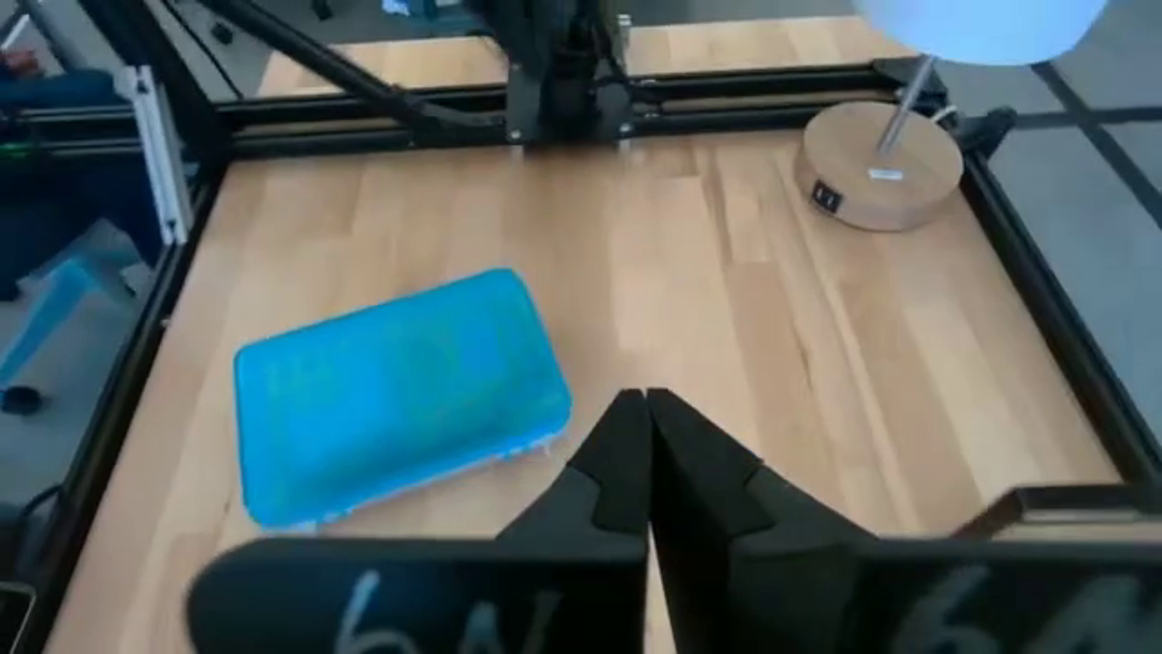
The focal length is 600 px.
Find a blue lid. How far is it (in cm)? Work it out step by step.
Pixel: (405, 391)
Edges: (241, 447), (551, 351)
Apparent size = √((551 − 241)² + (447 − 351)²) = 325 px
Actual size ≈ 21.5 cm
Depth = focal length × actual size / apparent size = 600 × 21.5 / 325 = 39.7 cm
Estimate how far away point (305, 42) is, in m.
0.520
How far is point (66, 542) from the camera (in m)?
0.389
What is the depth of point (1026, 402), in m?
0.432
